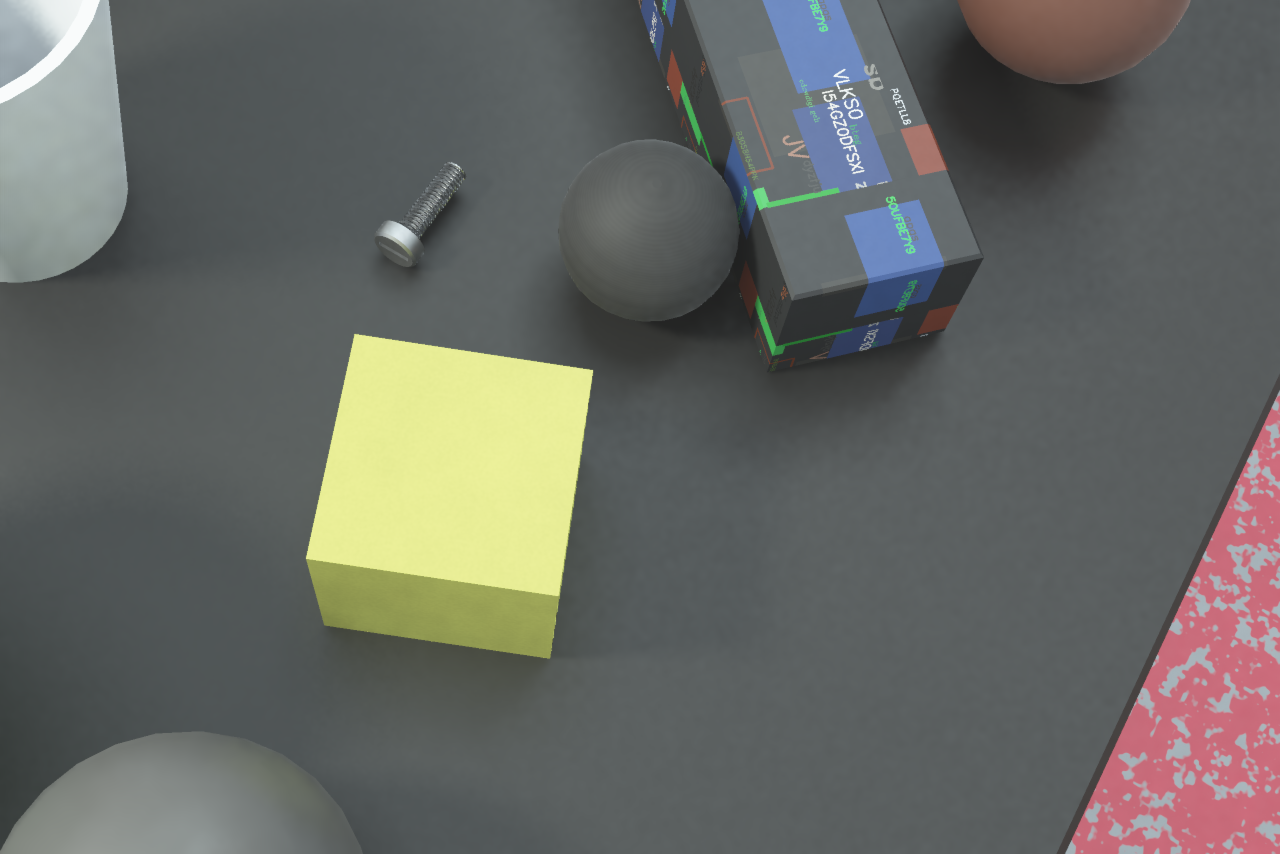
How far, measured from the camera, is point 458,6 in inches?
16.93

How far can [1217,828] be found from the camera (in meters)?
1.051

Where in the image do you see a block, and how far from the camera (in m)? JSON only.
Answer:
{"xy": [449, 496], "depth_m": 0.334}

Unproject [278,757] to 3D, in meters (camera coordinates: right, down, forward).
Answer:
(-0.064, 0.058, 0.309)

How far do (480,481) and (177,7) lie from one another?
163 millimetres

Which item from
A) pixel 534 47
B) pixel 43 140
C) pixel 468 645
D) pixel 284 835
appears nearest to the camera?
pixel 284 835

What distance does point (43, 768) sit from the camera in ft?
1.145

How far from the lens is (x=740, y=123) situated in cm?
38.0

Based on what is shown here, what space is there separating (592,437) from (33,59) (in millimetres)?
150

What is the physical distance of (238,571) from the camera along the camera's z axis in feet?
1.209

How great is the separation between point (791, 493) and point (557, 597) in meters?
0.077

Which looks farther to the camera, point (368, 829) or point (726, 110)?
point (726, 110)

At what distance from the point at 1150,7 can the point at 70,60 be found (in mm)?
233

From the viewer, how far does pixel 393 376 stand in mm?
343

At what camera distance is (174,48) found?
418 millimetres

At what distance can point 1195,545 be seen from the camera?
0.389 meters

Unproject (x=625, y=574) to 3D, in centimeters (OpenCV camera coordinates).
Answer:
(-0.3, 3.2, 37.5)

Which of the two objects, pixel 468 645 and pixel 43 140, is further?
pixel 468 645
